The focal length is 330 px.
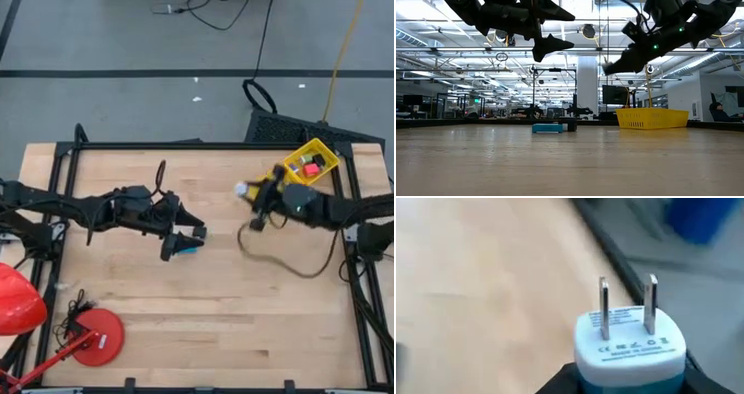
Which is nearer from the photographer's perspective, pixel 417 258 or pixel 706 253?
pixel 417 258

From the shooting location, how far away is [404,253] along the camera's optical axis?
0.349 metres

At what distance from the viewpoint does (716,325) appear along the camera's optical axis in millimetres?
2341

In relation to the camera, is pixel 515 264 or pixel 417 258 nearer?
pixel 417 258

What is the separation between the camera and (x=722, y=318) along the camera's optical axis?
97.03 inches

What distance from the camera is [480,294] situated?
1.136 feet

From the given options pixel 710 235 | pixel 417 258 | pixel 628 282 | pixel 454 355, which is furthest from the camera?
pixel 710 235

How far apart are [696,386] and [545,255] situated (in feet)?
1.244

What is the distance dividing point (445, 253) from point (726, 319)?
2.498 m

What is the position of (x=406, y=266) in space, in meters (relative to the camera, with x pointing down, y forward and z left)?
(-0.028, 0.335, 0.158)

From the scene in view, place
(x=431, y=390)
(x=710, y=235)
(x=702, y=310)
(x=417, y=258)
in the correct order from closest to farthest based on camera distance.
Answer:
(x=431, y=390)
(x=417, y=258)
(x=702, y=310)
(x=710, y=235)

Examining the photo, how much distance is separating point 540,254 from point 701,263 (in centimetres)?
297.9

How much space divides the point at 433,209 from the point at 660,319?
398 millimetres

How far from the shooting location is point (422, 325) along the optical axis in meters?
0.289

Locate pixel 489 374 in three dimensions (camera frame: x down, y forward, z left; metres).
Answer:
(0.066, 0.277, 0.067)

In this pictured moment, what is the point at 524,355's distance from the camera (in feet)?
1.001

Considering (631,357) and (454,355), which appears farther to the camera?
(454,355)

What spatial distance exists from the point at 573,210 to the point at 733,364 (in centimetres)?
189.1

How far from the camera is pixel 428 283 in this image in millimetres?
329

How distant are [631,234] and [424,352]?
9.361 ft

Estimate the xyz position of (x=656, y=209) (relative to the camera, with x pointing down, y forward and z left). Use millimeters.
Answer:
(-890, 3443, -900)

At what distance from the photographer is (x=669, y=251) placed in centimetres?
301.6

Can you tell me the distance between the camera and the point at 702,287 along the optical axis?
2.722m
